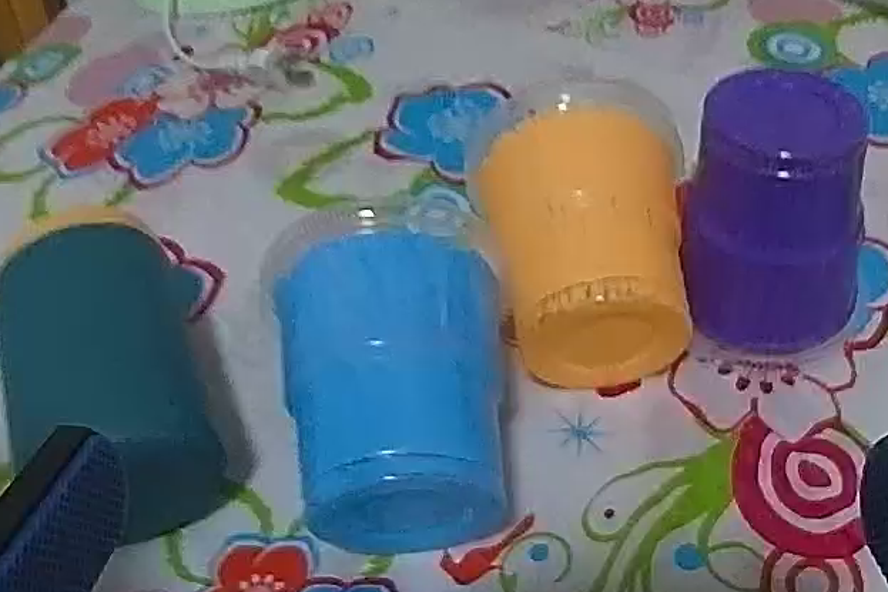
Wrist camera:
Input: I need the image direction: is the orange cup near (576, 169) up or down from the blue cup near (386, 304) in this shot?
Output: up
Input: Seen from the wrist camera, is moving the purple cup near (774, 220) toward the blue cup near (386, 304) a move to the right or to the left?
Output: left
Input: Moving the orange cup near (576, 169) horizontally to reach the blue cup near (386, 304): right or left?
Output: left
